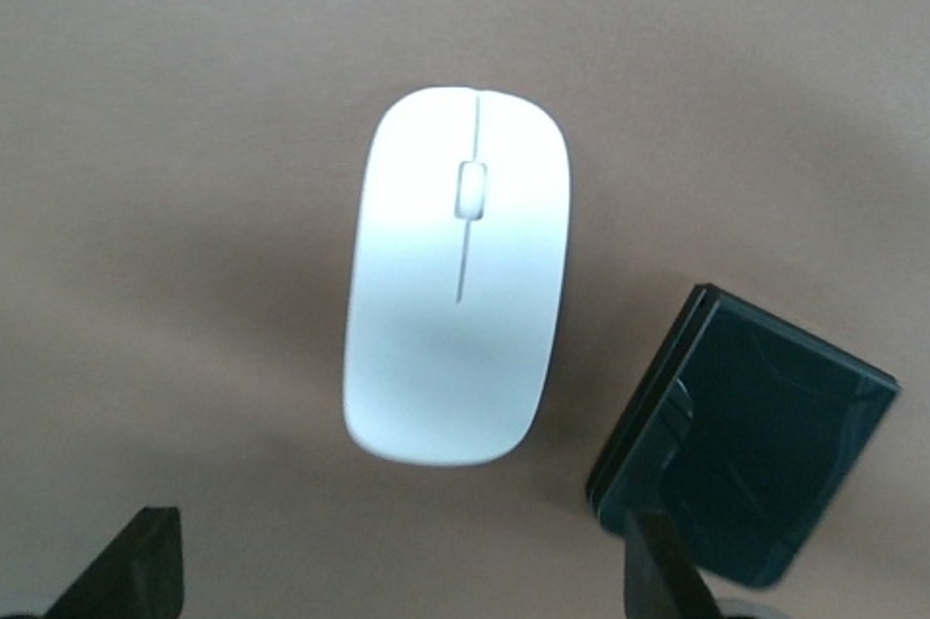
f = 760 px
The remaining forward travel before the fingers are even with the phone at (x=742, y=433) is 7.4 cm.
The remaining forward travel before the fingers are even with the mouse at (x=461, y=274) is 4.6 cm.
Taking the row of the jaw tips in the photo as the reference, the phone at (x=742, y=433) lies above it.
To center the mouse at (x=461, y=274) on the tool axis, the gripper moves 1.3 cm to the right and 5.0 cm up.
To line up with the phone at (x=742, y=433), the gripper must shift right.
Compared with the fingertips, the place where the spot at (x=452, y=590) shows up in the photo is lower.
